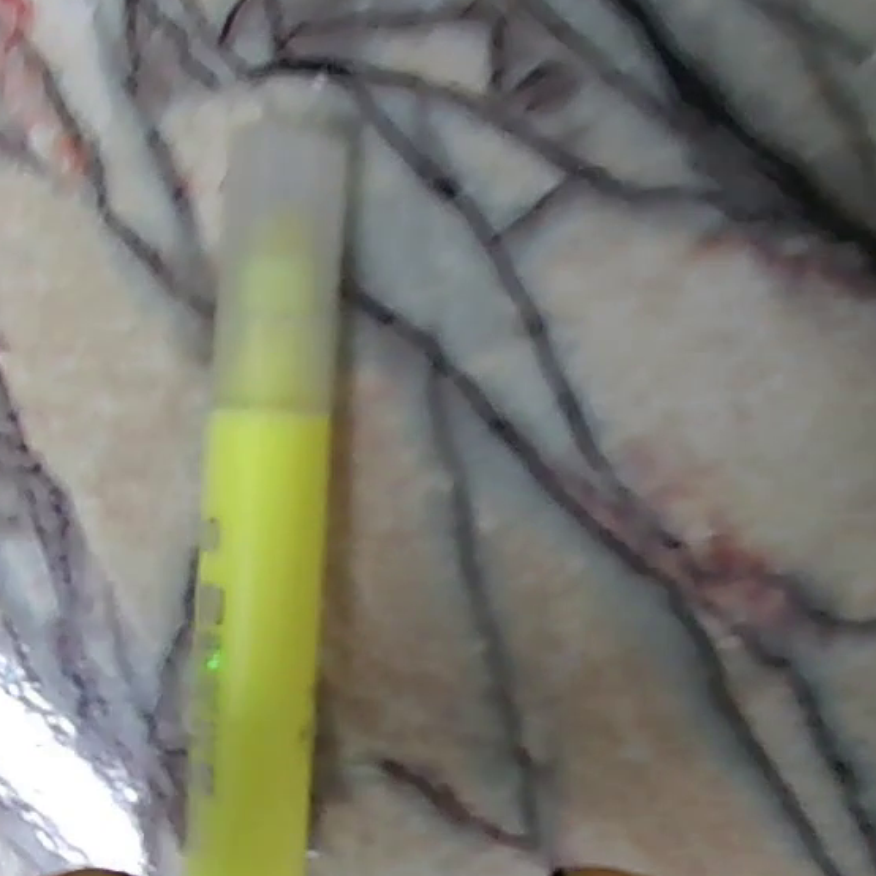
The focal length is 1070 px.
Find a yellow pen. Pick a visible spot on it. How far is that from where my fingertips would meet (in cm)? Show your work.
Where the fingertips would meet: pixel (378, 839), depth ≈ 9.0 cm
Yellow pen: pixel (288, 163), depth ≈ 14.0 cm
Forward = object depth − fingertip depth = 14.0 − 9.0 = 5.0 cm
Right of the fingertips ≈ -1.1 cm
Down from the fingertips ≈ -6.8 cm
Total distance = √(forward² + right² + down²) = √(5.0² + (-1.1)² + (-6.8)²) = 8.5 cm
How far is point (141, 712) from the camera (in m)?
0.134
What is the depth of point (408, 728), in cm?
13.3
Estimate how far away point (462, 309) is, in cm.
14.0
